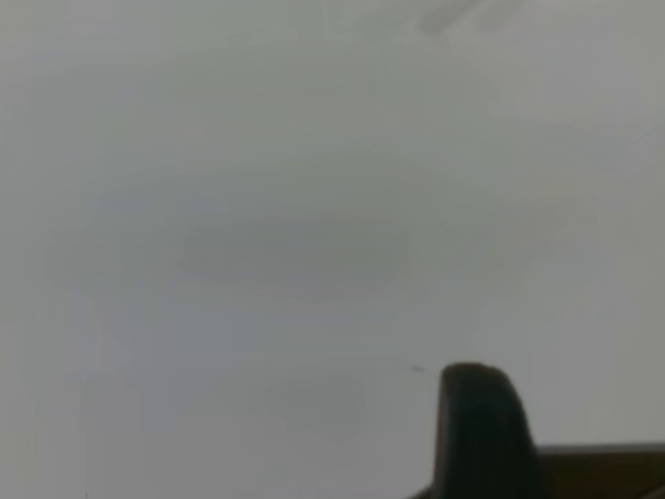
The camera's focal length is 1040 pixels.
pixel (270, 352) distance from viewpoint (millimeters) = 478
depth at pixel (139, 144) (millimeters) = 516
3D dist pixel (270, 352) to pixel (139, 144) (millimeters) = 126
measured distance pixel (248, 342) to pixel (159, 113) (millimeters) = 129
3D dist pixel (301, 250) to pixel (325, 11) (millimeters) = 137
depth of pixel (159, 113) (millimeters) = 523
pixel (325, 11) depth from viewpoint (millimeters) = 549
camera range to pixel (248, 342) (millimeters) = 480
